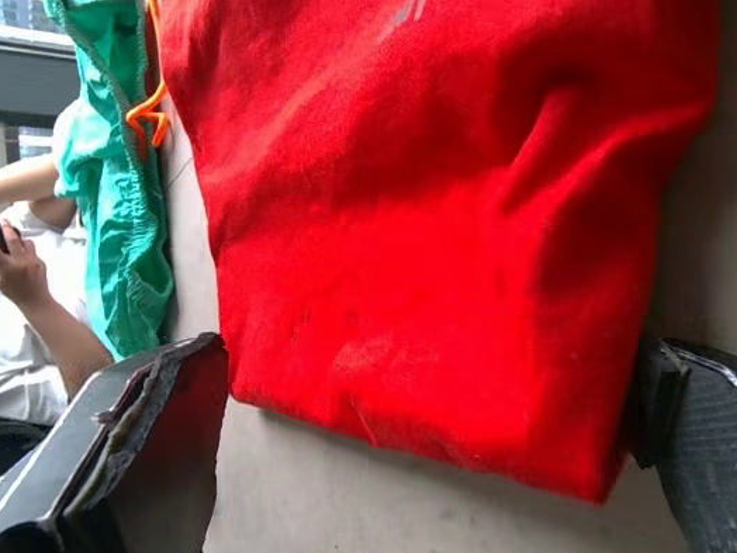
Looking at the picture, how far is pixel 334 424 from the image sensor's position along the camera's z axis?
0.496ft

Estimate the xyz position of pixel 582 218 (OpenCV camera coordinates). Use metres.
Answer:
(0.031, -0.008, 0.080)

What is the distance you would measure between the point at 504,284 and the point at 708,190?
3.3 cm

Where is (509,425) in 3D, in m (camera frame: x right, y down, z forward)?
(0.023, 0.024, 0.090)

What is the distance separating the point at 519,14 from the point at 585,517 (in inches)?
3.19

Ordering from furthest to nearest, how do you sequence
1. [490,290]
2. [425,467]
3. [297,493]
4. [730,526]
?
[297,493], [425,467], [490,290], [730,526]

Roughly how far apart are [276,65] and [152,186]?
9.32 inches

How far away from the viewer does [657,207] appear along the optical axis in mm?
81

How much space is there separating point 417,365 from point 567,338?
0.128 ft

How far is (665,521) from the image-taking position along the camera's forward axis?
0.08m

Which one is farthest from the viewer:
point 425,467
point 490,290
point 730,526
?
point 425,467

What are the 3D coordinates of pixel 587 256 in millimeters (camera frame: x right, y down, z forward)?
(32, -3, 81)

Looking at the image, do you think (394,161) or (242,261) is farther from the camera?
(242,261)

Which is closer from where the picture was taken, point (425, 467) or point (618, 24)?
point (618, 24)

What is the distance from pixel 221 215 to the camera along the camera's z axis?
20.7cm

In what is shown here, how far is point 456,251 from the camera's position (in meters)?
0.11

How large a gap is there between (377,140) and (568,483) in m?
0.07

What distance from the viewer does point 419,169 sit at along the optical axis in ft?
0.38

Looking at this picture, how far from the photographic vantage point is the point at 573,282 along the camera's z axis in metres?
0.08

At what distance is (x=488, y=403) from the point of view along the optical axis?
0.10m

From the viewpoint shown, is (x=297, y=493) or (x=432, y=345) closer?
(x=432, y=345)

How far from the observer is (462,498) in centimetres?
12.0

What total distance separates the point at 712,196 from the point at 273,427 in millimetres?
179
